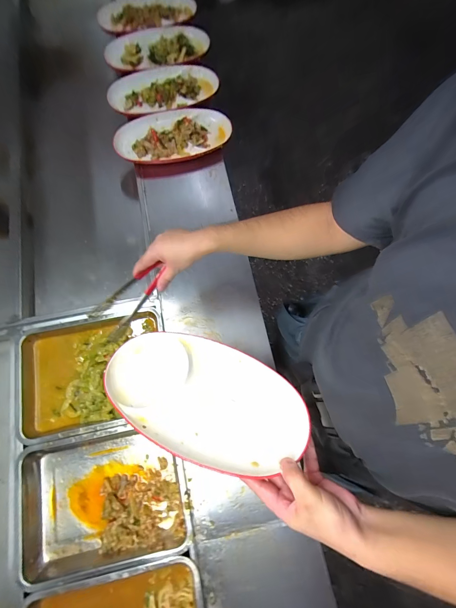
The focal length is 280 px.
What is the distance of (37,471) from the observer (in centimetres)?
61.4

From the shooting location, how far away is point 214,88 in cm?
84.3

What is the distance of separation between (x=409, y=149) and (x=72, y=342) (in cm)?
75.0

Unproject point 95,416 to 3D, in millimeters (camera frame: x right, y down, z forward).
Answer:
(-298, 253, 621)

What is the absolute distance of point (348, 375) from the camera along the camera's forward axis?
0.336 meters

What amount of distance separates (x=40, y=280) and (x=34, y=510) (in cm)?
53.2

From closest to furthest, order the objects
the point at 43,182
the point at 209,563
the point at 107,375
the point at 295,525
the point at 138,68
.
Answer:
1. the point at 295,525
2. the point at 107,375
3. the point at 209,563
4. the point at 138,68
5. the point at 43,182

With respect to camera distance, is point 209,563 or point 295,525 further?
point 209,563

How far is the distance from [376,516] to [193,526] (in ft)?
1.315

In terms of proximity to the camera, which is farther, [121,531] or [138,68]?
[138,68]

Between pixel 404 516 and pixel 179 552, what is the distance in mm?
452

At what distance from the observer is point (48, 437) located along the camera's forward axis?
0.599 meters

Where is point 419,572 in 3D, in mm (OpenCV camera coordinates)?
(191, 267, 275)

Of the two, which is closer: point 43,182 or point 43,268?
point 43,268

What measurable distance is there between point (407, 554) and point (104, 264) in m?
0.835

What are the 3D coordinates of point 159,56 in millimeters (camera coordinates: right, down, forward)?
(-209, -756, 843)

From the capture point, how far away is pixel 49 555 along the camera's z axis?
573 mm

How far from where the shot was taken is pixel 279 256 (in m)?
0.499

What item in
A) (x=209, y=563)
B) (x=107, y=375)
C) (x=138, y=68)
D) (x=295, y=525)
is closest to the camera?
(x=295, y=525)

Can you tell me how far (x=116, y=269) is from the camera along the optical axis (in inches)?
31.05

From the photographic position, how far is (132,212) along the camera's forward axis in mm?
1165

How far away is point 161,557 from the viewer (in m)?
0.544

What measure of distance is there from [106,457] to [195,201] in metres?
0.682
